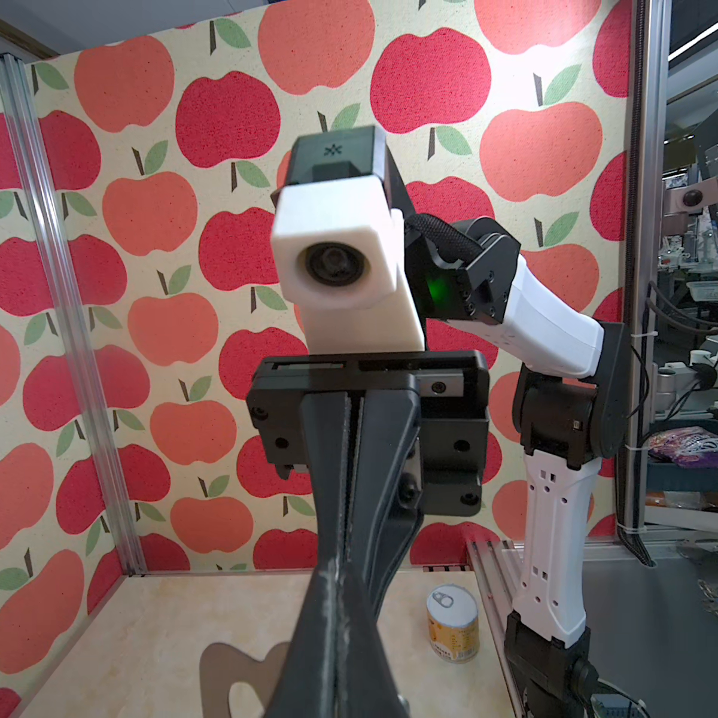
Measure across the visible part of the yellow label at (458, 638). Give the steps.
True size ≈ 7.0 cm
Opposite edges: (429, 636), (479, 641)
Size in pixels = √((479 - 429)² + (641 - 636)²) = 50 px
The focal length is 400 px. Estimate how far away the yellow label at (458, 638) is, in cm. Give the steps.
Distance from the camera = focal length × true size / size in pixels = 400 × 7.0 / 50 = 56.0 cm
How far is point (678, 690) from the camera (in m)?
0.518
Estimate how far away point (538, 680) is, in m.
0.447
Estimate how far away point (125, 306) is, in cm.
80.1
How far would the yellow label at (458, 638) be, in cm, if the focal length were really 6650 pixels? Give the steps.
Distance from the camera = focal length × true size / size in pixels = 6650 × 7.0 / 50 = 931.0 cm
